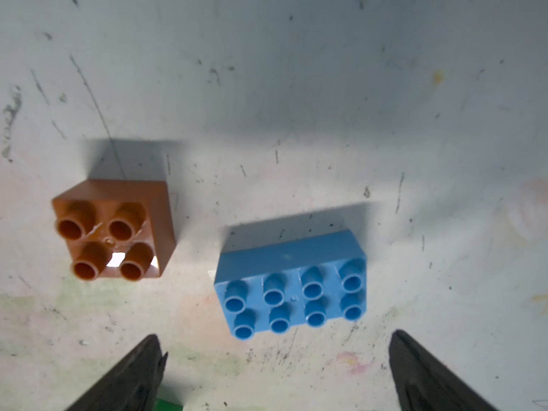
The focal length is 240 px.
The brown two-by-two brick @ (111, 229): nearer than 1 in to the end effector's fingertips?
No
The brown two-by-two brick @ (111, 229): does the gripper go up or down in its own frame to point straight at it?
Up
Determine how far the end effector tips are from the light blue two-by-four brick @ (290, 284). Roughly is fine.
approx 2 cm
